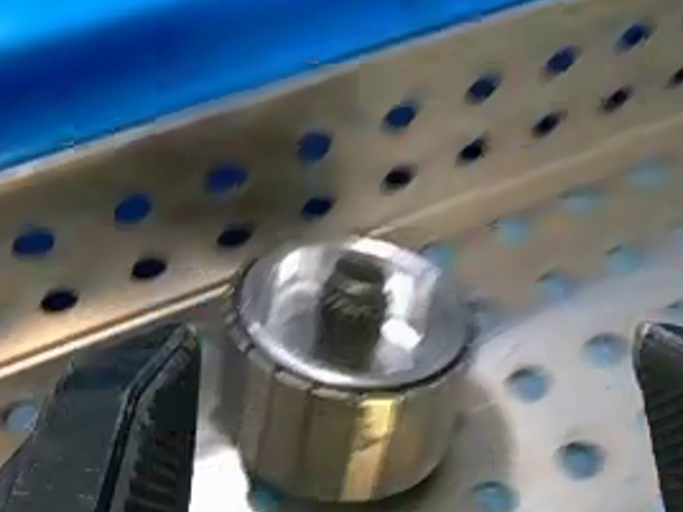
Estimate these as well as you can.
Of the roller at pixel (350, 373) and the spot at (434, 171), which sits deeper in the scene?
The spot at (434, 171)
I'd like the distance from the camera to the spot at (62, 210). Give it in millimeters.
Roughly 139 mm
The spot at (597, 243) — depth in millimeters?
Roughly 174 mm
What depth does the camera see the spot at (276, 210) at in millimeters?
Roughly 161 mm
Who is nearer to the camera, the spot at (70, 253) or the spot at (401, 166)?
The spot at (70, 253)
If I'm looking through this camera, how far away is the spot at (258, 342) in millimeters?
Roughly 130 mm
